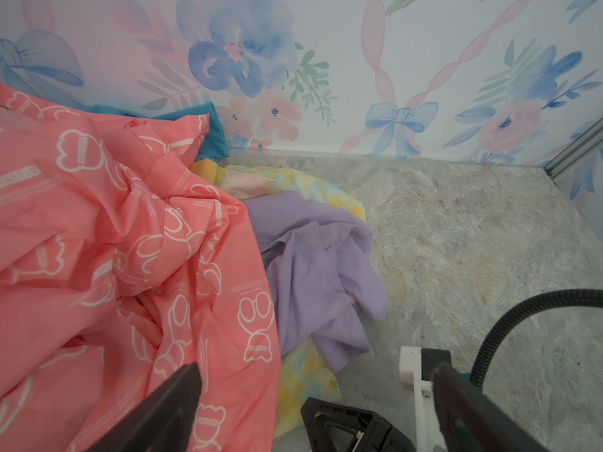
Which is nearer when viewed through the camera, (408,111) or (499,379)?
(499,379)

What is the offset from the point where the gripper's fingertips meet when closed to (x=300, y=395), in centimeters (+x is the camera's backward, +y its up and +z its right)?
(-17.6, -11.8, -0.6)

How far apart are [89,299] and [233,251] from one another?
13.7 centimetres

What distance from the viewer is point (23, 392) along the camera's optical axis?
12.6 centimetres

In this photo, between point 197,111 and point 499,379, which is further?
point 197,111

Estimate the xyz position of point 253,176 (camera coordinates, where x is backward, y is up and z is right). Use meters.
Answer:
(-0.338, 0.060, -0.062)

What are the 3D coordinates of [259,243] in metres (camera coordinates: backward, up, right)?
(-0.320, -0.022, -0.051)

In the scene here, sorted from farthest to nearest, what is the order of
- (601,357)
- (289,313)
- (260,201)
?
(601,357)
(260,201)
(289,313)

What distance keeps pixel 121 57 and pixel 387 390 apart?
52.2 centimetres

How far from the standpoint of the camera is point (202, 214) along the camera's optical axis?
0.258 metres

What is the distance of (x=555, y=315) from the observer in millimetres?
386

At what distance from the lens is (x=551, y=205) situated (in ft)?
1.772

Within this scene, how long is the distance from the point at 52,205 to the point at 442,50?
508mm

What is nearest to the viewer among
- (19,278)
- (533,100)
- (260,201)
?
(19,278)

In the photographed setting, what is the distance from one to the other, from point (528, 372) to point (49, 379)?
500 mm

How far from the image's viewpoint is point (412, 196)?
0.474 m

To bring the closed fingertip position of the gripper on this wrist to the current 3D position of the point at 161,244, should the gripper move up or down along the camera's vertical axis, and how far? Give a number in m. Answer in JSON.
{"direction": "up", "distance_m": 0.038}

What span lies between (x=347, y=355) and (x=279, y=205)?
19.3 centimetres

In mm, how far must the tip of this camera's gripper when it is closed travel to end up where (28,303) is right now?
170

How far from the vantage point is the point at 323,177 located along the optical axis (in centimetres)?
45.7

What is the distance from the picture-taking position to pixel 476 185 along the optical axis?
52.6cm

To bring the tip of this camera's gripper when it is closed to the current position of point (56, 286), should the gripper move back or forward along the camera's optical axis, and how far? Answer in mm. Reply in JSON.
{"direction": "forward", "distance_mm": 77}

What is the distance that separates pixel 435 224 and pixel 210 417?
16.66 inches

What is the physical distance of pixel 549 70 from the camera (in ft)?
1.448

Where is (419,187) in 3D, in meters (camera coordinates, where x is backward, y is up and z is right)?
(-0.489, 0.071, 0.235)

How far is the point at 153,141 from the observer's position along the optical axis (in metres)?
0.261
